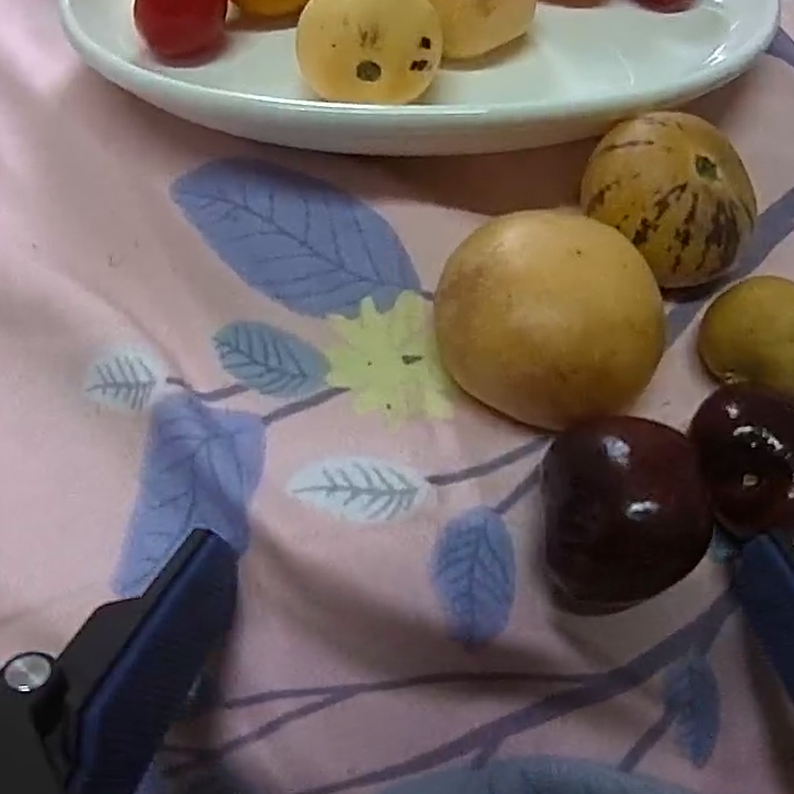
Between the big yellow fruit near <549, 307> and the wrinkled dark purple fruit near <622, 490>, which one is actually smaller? the wrinkled dark purple fruit
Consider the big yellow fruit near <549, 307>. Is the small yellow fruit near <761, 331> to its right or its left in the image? right
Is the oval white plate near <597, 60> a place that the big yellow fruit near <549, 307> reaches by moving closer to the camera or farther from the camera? farther
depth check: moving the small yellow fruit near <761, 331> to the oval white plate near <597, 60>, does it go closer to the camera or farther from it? farther
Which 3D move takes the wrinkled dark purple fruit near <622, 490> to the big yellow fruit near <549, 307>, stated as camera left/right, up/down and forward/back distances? left: 1.1 centimetres, up: 3.0 centimetres, forward: 1.1 centimetres
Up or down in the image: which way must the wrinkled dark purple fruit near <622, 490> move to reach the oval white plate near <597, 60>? up
